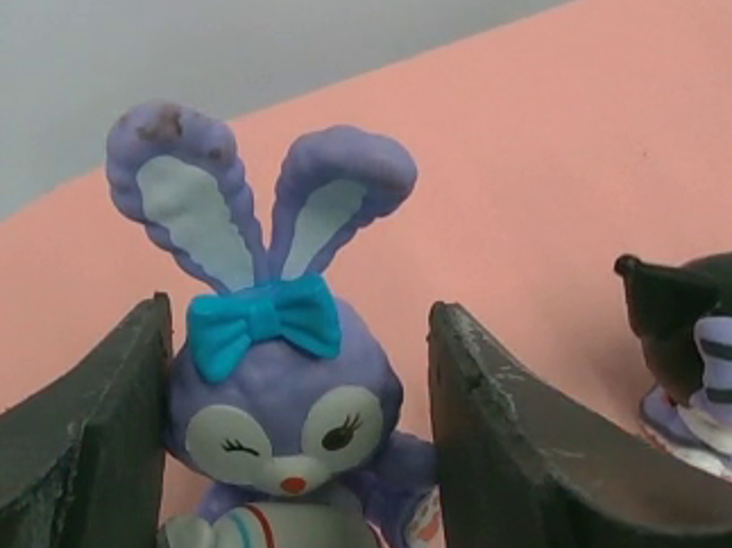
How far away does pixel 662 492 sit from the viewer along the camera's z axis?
0.244ft

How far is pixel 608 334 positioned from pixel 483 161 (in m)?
0.063

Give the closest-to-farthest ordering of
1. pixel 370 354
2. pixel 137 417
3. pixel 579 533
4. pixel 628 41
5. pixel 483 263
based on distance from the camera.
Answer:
pixel 579 533 → pixel 137 417 → pixel 370 354 → pixel 483 263 → pixel 628 41

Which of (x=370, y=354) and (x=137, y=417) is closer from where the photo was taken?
(x=137, y=417)

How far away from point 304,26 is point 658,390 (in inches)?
16.04

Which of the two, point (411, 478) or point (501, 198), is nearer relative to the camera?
point (411, 478)

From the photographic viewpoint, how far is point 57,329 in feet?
0.755

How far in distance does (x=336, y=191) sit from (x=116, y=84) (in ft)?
1.508

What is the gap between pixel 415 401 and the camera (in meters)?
0.207

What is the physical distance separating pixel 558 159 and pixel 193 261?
151 millimetres

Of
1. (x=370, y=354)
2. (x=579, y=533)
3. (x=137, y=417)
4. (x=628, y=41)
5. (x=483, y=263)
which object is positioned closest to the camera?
(x=579, y=533)

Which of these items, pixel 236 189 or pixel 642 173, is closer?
pixel 236 189

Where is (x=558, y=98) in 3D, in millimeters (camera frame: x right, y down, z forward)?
(56, -52, 261)

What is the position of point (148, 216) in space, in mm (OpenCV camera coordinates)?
(-28, -8, 113)

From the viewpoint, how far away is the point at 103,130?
0.562 metres

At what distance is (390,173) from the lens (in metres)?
0.114

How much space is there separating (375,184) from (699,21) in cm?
20.0

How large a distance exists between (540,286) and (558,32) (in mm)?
99

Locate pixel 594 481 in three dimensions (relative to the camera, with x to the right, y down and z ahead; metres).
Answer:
(0.019, 0.018, 0.078)

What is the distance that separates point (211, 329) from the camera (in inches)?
4.73

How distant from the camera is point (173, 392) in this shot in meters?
0.128

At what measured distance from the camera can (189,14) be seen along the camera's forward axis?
20.31 inches

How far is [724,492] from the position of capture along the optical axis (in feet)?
0.245
